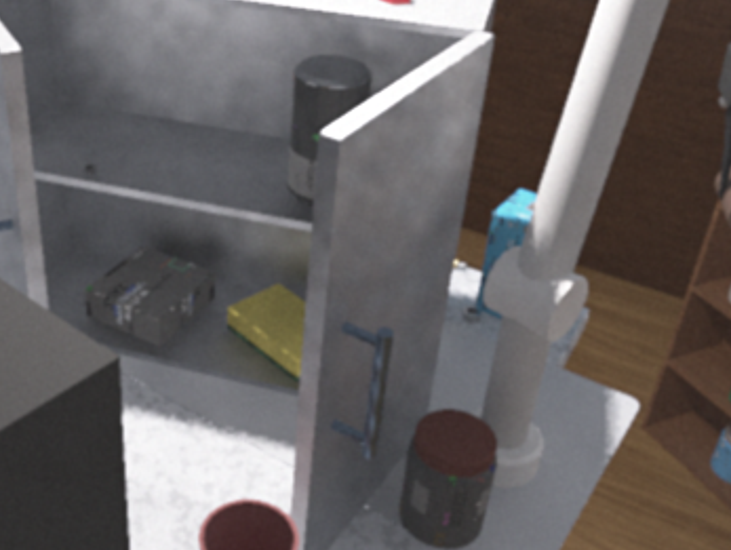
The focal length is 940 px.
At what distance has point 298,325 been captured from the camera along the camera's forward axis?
96.3 cm

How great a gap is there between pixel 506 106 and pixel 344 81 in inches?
73.47

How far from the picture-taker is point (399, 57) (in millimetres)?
879

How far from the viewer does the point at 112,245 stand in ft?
3.508

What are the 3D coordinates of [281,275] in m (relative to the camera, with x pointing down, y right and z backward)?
(0.000, -0.094, -1.042)

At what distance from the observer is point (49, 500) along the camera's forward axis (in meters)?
0.455

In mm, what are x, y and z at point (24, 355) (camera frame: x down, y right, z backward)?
(40, -167, -448)

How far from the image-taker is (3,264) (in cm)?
78.0

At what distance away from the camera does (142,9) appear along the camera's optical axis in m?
0.902

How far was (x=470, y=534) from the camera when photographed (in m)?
0.788

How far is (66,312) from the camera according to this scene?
38.75 inches

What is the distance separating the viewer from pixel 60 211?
1.036 m

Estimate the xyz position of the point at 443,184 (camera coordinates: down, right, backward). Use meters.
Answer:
(-0.067, 0.057, -0.708)
